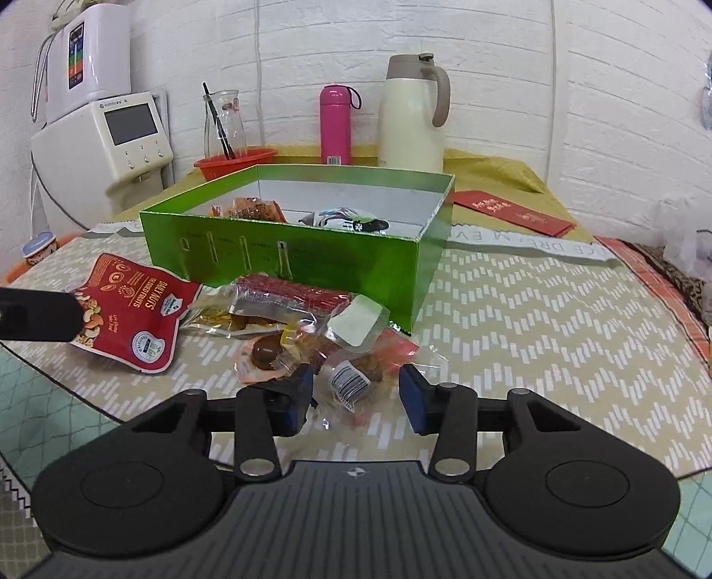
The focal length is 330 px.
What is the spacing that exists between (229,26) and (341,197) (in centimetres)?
62.2

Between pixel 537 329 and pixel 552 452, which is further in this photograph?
pixel 537 329

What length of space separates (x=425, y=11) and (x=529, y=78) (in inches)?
10.45

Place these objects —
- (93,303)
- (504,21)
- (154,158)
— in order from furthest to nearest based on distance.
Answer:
1. (154,158)
2. (504,21)
3. (93,303)

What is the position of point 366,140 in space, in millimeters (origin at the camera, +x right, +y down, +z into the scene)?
(22, -332, 691)

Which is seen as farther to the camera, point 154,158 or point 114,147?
point 154,158

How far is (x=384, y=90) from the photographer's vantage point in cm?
55.7

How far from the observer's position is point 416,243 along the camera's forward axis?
0.19m

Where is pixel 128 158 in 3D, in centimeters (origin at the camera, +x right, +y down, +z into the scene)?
(-54.3, -31.3, 61.2)

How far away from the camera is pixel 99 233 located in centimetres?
46.0

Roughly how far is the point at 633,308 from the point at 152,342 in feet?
1.37

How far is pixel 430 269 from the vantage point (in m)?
0.26

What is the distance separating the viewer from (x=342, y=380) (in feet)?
0.49

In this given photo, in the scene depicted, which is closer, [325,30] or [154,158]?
[325,30]

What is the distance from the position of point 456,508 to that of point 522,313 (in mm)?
232

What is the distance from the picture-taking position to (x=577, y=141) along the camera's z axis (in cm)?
57.4

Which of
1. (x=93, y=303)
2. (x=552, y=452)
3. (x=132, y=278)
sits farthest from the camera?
(x=132, y=278)

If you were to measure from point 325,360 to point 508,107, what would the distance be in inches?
27.29

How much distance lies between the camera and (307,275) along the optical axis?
0.23m

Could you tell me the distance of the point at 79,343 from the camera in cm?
16.8

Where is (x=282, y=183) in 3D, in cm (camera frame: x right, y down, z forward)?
(-10.3, -14.9, 44.3)

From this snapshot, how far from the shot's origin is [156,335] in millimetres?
219

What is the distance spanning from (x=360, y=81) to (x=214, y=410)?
2.387 ft
